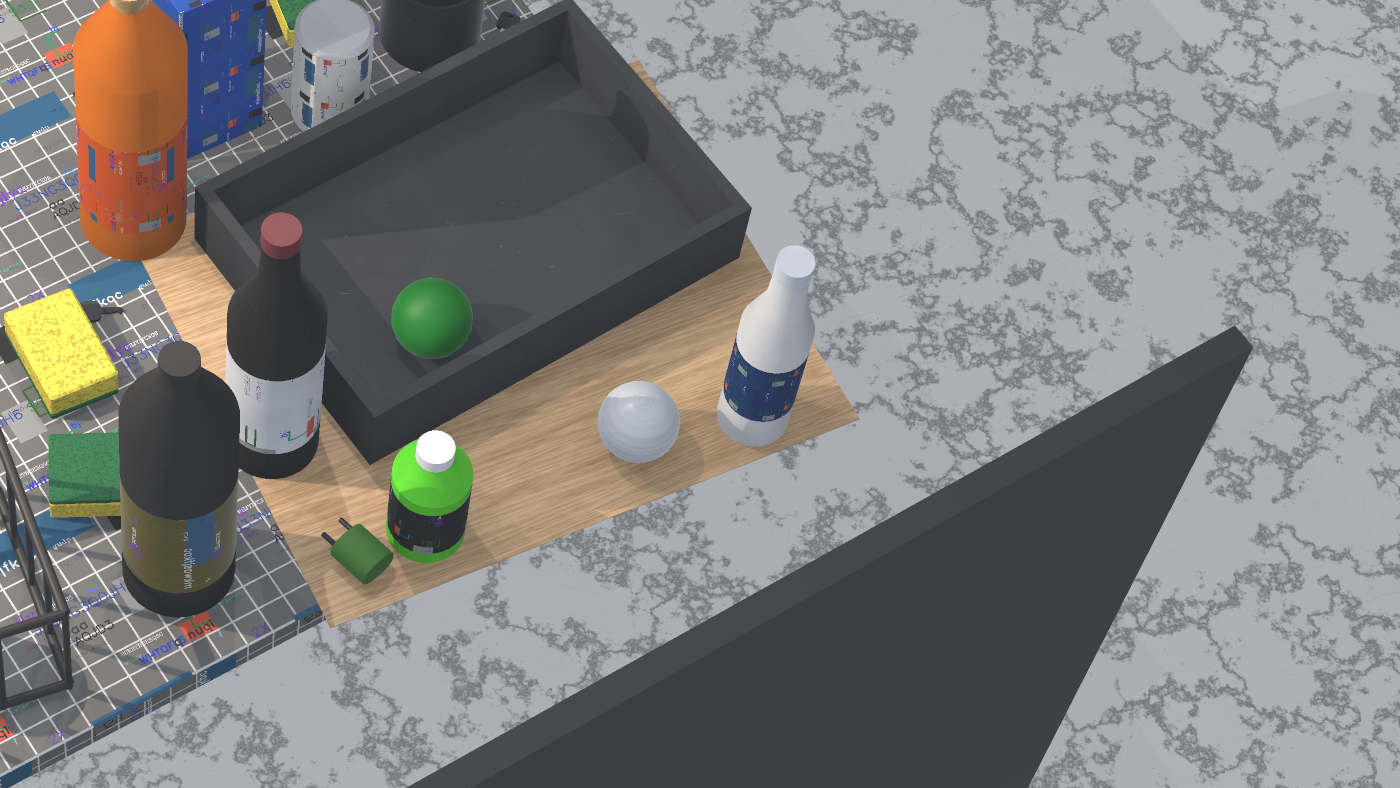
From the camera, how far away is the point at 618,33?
12.692 ft

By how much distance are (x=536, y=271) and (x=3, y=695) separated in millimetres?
588

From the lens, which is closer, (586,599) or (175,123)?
(175,123)

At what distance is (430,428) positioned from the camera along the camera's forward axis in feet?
8.940

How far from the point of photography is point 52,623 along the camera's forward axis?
2.566m

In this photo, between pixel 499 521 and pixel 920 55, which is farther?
pixel 920 55

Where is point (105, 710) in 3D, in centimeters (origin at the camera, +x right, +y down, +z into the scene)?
(-45.5, 24.2, 256.2)

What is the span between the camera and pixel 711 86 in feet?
12.619

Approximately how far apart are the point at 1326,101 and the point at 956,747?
5.207ft

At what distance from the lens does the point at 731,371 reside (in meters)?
2.703

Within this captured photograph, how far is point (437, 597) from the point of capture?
3454 mm

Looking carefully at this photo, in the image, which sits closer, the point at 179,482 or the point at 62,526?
the point at 179,482

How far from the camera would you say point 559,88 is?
115.12 inches

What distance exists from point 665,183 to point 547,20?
0.565ft

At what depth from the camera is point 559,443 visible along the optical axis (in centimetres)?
273.9

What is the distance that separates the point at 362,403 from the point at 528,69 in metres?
0.412

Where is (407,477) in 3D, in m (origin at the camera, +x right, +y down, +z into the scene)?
(-0.226, 0.065, 2.588)

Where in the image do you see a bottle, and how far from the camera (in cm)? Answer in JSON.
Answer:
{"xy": [429, 498], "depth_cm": 258.7}

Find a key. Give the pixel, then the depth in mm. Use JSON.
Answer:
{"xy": [97, 310], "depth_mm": 2744}
